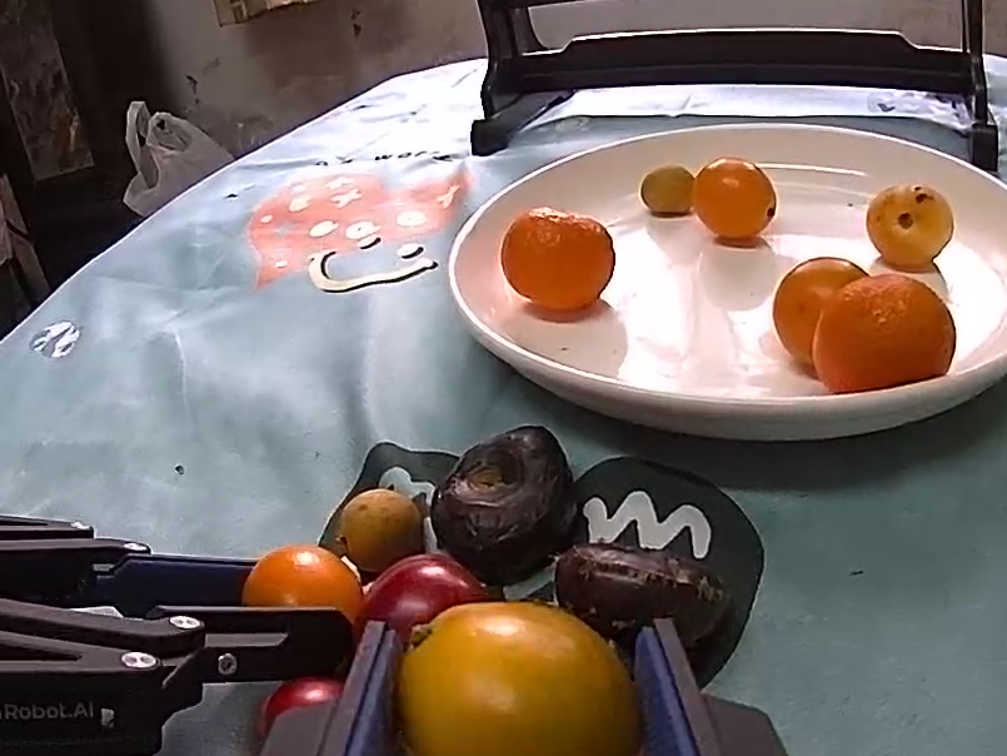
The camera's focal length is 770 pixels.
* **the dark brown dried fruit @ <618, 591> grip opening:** 19 mm.
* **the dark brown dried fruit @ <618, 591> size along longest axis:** 41 mm.
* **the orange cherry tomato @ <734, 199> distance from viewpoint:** 325 mm.
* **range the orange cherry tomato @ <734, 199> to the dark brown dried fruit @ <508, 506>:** 193 mm.
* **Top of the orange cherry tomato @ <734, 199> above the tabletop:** 35 mm.
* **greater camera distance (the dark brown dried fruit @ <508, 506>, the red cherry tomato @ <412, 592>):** The dark brown dried fruit.
